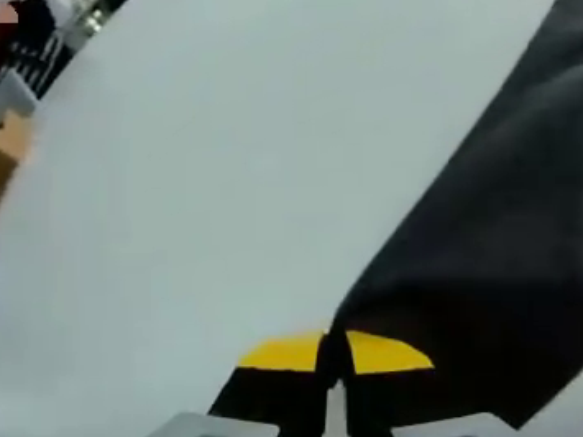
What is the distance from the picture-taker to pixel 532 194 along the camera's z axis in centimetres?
11.6

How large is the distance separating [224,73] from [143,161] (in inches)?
4.07

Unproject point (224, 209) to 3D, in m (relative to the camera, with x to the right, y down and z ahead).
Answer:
(-0.040, -0.005, 0.206)

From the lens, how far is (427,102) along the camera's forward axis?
160 millimetres

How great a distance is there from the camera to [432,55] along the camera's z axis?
0.553ft

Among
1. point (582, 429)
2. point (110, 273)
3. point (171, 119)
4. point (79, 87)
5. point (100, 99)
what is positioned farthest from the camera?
point (79, 87)

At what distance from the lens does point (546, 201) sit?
0.111 m

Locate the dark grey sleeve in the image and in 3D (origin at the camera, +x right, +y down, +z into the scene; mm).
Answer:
(580, 178), at (116, -14, 105)

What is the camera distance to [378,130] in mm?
169

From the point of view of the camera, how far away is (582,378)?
0.273 ft

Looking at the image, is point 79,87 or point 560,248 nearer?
point 560,248

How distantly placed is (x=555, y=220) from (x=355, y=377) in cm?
9.7

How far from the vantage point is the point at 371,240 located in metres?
0.150

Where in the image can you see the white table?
(235, 96)

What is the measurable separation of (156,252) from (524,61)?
0.826ft

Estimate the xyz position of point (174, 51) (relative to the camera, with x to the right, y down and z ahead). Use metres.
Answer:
(-0.140, -0.188, 0.355)

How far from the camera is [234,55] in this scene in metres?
0.276

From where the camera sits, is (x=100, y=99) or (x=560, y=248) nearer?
(x=560, y=248)

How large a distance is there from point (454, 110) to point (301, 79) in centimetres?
10.6
